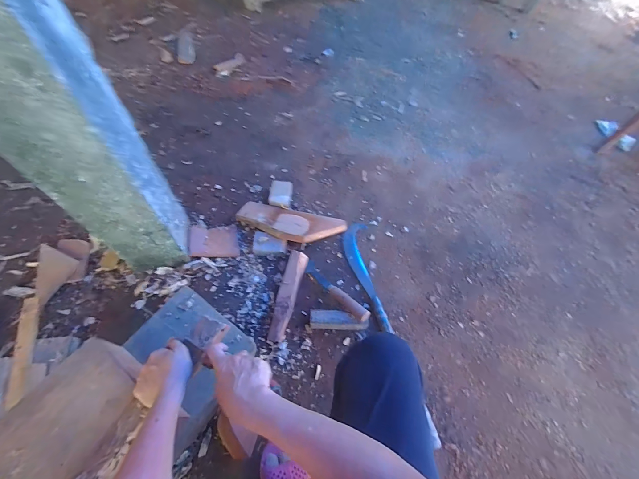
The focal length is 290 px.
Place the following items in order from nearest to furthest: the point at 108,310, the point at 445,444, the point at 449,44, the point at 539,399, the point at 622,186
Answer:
the point at 445,444, the point at 539,399, the point at 108,310, the point at 622,186, the point at 449,44

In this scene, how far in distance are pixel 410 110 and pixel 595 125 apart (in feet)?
3.172

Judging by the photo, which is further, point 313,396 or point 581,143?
point 581,143

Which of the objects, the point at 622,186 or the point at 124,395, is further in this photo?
the point at 622,186

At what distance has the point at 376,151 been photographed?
123.1cm

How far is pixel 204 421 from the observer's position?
674mm

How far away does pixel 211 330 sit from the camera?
1.728 ft

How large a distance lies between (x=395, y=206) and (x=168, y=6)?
1.954 metres

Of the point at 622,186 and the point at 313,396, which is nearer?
the point at 313,396

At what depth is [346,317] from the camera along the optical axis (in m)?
0.792

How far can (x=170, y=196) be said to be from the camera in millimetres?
759

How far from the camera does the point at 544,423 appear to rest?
726mm

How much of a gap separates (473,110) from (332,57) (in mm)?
815

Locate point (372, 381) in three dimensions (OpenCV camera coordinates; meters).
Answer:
(0.091, 0.243, 0.488)

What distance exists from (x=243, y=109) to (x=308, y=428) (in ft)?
4.297

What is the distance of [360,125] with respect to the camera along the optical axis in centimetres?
131.2

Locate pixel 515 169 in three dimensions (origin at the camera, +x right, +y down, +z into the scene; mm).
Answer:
(860, -307, 1252)

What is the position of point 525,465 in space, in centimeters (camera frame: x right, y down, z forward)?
(49.1, 54.0, 68.3)

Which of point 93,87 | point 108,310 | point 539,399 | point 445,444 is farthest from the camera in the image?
point 108,310

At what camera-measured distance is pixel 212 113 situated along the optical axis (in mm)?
1283

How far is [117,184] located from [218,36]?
156.0 centimetres

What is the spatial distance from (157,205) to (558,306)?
119.6 cm

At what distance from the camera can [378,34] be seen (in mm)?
1810
